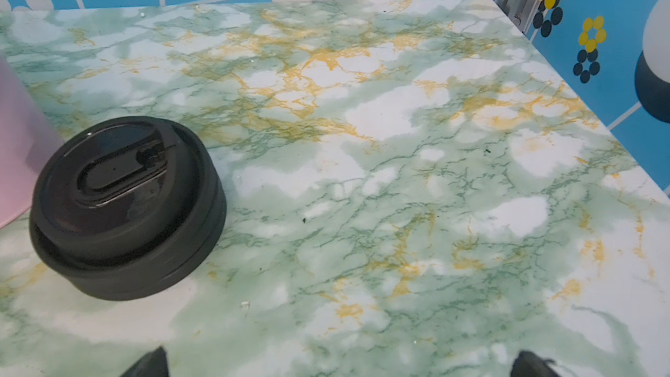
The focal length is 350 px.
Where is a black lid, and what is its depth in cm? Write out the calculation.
Position in the image: (126, 217)
Edges: (89, 129), (161, 289)
Size in the image = sqrt((161 - 89)^2 + (289 - 129)^2) = 175 px
Real size ≈ 8.6 cm
Depth = focal length * real size / size in the image = 350 * 8.6 / 175 = 17.2 cm
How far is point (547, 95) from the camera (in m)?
0.305
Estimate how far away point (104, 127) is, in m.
0.187
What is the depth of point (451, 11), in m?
0.395
